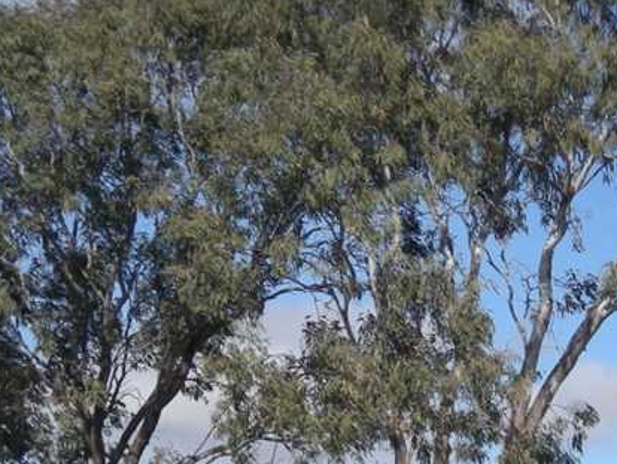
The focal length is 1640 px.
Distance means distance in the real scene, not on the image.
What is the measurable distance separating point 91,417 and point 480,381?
18.6 ft

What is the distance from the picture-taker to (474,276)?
2014cm

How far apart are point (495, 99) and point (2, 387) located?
7796mm

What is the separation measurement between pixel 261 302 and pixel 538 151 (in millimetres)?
3945

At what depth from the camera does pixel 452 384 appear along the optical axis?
1904cm

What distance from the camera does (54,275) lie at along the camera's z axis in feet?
73.1

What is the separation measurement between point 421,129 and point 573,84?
1987 mm

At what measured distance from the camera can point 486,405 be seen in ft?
62.7

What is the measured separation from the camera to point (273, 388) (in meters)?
19.7

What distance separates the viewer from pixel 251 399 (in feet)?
66.0

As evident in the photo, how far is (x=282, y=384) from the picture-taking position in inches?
773

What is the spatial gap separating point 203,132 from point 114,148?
4.23 ft

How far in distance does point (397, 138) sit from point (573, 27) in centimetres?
254

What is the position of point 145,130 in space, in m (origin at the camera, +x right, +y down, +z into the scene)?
(-2.12, -1.31, 21.45)

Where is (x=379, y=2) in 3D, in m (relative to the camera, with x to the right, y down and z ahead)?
(0.88, -2.85, 20.43)

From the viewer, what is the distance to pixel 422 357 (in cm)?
1936

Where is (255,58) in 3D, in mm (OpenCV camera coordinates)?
(-655, -2148, 20489)

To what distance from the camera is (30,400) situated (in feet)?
73.4
